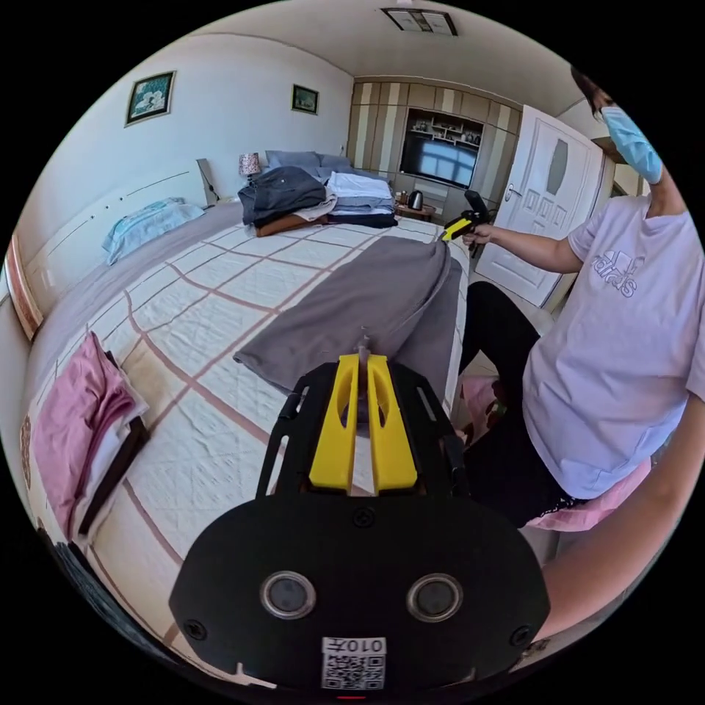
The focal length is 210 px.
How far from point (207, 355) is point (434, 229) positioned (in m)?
1.089

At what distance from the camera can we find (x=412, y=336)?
1.170 ft

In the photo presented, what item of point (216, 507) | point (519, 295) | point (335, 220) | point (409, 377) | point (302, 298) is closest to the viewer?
point (409, 377)

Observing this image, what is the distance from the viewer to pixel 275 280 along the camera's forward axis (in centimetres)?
45.3

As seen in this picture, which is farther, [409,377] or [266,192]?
[266,192]

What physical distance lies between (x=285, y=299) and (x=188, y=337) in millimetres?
210

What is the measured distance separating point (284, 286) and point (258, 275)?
0.105 m

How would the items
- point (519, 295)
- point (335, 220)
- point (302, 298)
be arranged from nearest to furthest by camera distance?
point (302, 298) < point (335, 220) < point (519, 295)

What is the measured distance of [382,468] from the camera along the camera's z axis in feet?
0.214

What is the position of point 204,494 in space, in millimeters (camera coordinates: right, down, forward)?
(-172, 153, 167)

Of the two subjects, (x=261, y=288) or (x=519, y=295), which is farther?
(x=519, y=295)

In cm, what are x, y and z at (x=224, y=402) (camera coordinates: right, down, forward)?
(-17.9, 5.7, 24.7)

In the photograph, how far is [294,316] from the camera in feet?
1.138

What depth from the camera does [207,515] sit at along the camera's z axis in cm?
15.2

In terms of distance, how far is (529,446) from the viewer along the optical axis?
0.323 m

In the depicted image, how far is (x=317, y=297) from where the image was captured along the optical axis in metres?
0.388

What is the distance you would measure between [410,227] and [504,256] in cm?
187.3

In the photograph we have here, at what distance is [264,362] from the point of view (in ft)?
0.940

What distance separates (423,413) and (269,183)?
3.305 feet

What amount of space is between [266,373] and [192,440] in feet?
0.460

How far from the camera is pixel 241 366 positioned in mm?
287

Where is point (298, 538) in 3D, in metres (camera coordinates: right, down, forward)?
(-0.015, 0.047, 0.041)

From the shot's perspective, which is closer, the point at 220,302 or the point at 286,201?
the point at 220,302
